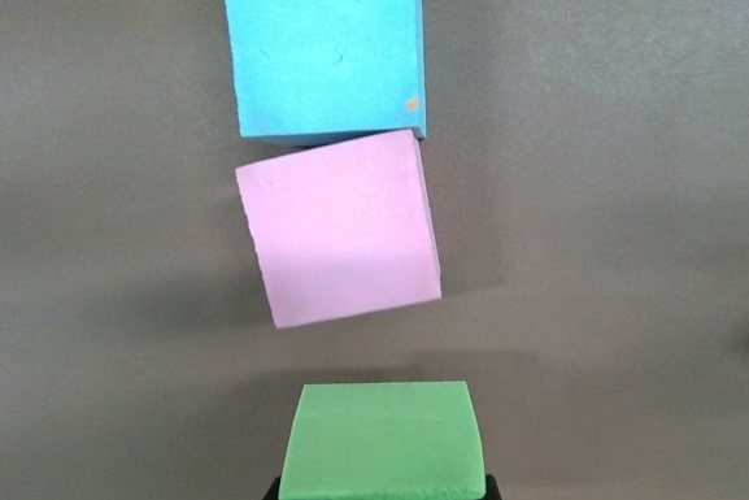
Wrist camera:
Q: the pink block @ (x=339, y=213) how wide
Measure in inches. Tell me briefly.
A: 2.4 inches or so.
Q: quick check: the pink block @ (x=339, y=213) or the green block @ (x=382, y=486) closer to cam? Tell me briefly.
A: The green block is in front.
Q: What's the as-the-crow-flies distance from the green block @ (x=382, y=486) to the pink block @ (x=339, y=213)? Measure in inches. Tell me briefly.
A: That's roughly 3.4 inches.
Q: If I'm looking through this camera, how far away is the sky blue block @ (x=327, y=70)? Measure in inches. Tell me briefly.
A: Looks like 6.2 inches.
